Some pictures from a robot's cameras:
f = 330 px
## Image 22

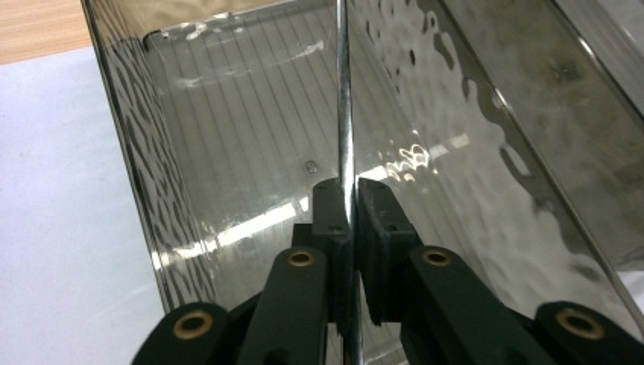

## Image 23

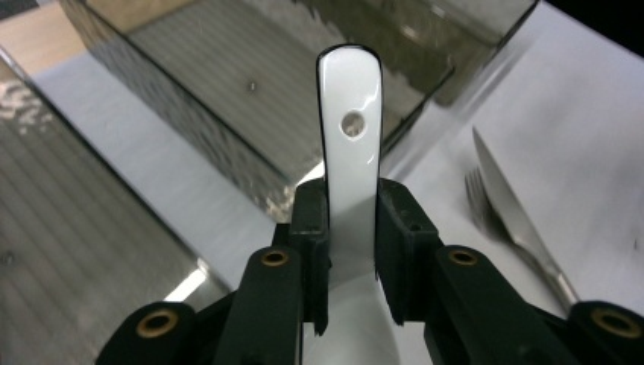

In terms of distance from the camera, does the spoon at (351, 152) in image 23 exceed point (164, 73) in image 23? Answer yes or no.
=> No.
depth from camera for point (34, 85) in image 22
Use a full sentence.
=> Looking through the camera, point (34, 85) in image 22 is about 8.0 inches away.
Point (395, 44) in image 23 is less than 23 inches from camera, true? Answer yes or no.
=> Yes.
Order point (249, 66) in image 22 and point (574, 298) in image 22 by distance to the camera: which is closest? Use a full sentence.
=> Out of point (249, 66) in image 22 and point (574, 298) in image 22, closest to the camera is point (574, 298) in image 22.
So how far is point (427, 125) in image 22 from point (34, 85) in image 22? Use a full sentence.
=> The straight-line distance between point (427, 125) in image 22 and point (34, 85) in image 22 is 9.6 inches.
